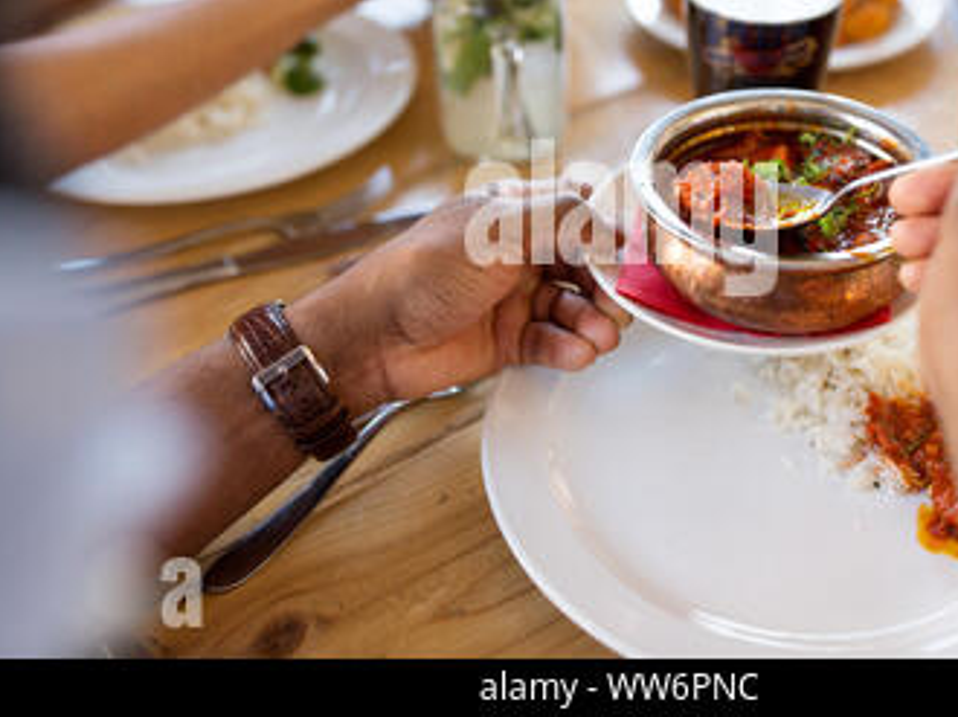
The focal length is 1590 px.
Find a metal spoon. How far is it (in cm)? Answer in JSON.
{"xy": [825, 201], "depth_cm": 71.1}
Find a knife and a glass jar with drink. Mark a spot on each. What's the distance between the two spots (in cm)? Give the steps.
Knife: at (259, 259), depth ~ 82.3 cm
Glass jar with drink: at (500, 44), depth ~ 87.5 cm
Difference in the image plane ~ 16.8 cm
Depth difference = 87.5 - 82.3 = 5.2 cm
Distance = sqrt(difference in the image plane**2 + depth difference**2) = sqrt(16.8**2 + 5.2**2) = 17.6 cm
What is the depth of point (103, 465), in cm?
69.5
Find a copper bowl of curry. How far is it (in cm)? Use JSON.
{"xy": [788, 256], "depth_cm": 68.7}
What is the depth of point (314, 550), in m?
0.688
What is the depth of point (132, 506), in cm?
67.3
